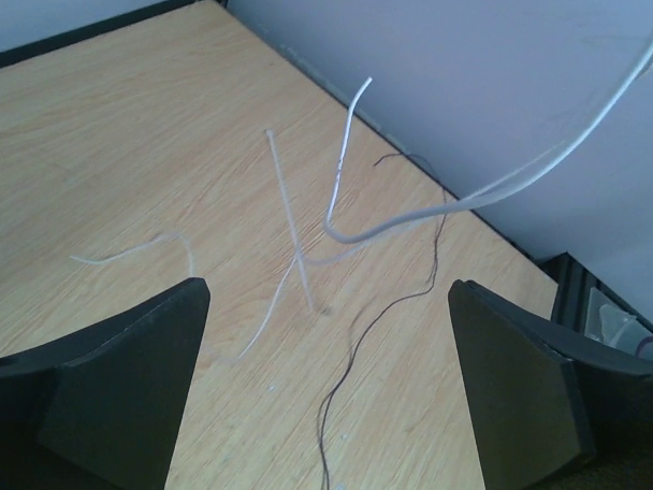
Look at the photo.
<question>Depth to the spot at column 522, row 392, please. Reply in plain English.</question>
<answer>Maybe 91 mm.</answer>
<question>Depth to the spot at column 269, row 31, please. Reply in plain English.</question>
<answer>Maybe 718 mm.</answer>
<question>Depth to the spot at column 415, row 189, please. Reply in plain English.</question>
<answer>Maybe 620 mm.</answer>
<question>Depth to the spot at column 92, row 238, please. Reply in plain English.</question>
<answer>Maybe 390 mm.</answer>
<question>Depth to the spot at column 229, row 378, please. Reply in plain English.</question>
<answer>Maybe 379 mm.</answer>
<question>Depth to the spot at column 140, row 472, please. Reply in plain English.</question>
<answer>Maybe 97 mm.</answer>
